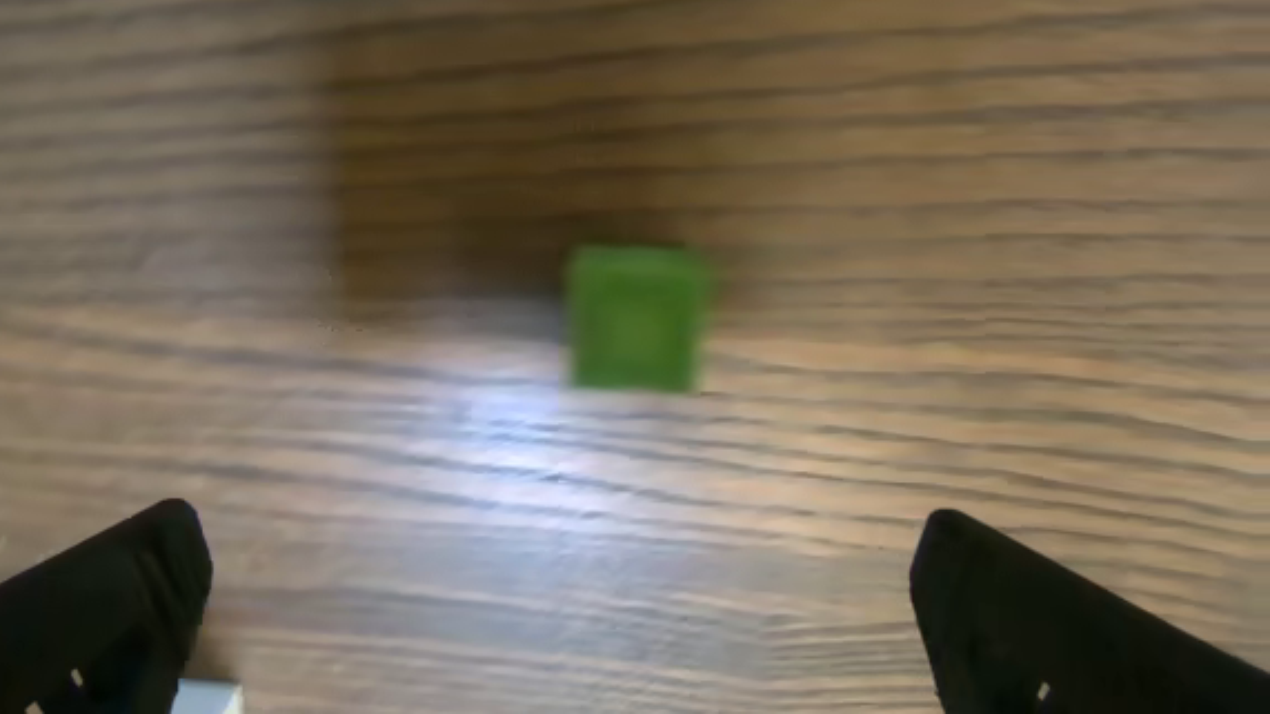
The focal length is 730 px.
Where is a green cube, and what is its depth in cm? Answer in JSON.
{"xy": [637, 319], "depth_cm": 14.5}
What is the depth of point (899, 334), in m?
0.171
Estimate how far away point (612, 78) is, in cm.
16.2
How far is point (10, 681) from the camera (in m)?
0.071
